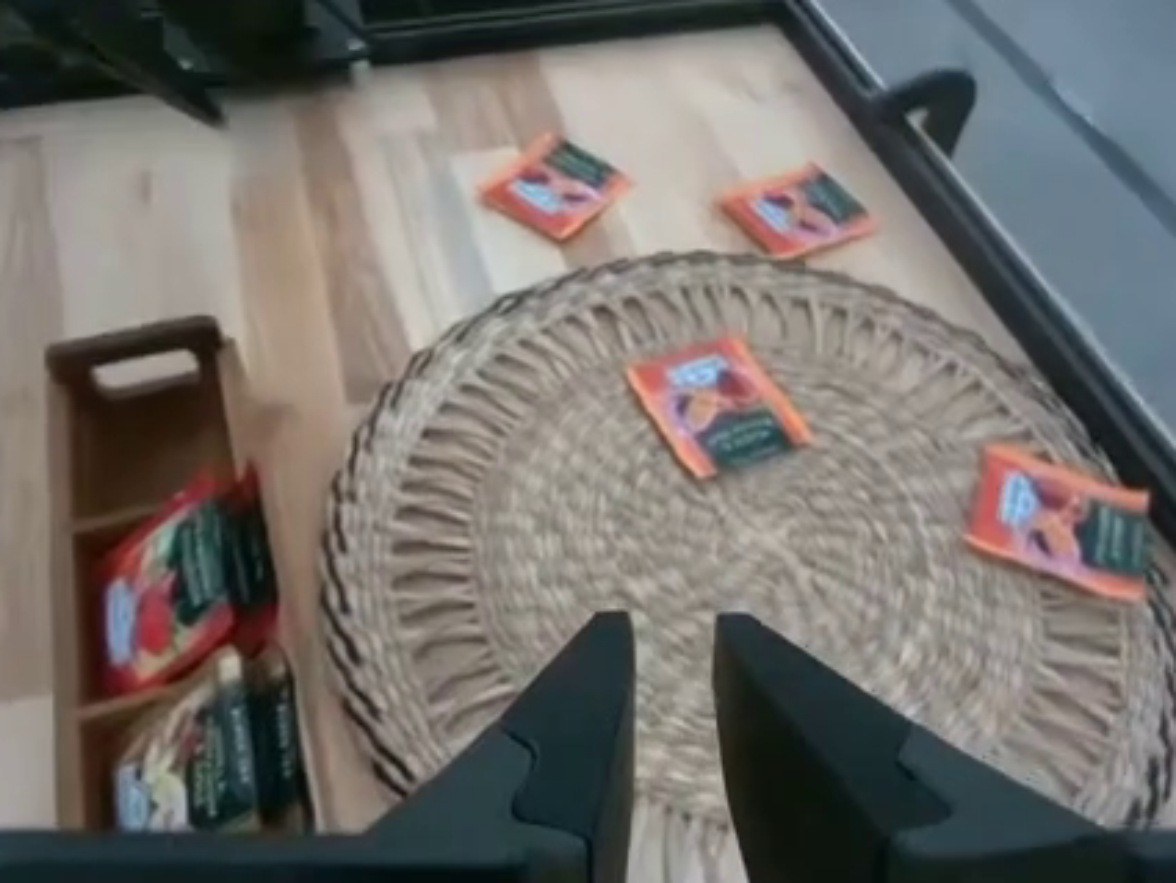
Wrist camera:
Edge to edge, the orange paper tea sachet at (1055, 521) spans 7.7 cm.
Of the red tea sachet at (795, 208) and the orange paper tea sachet at (1055, 521), the one nearer the lens is the orange paper tea sachet.
